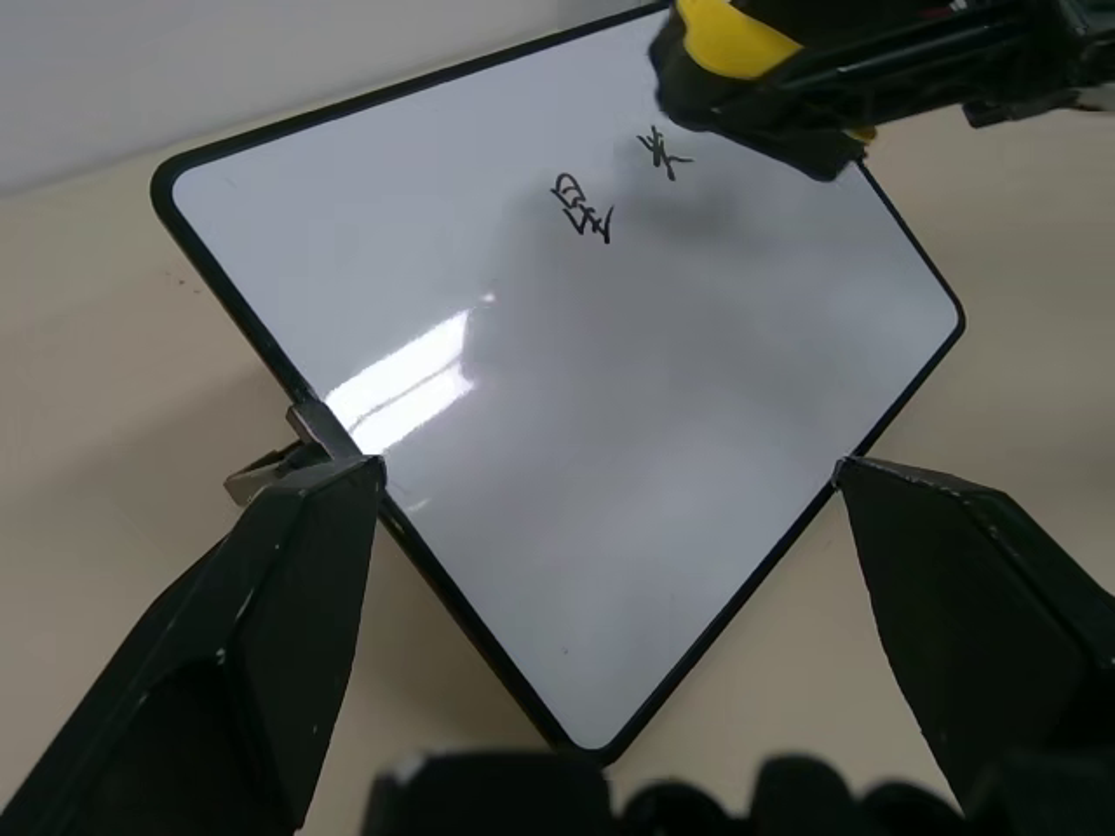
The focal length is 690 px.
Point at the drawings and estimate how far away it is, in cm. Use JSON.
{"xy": [581, 208], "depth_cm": 23.6}
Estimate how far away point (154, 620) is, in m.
0.062
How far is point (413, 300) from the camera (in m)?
0.199
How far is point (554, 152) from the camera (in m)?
0.238
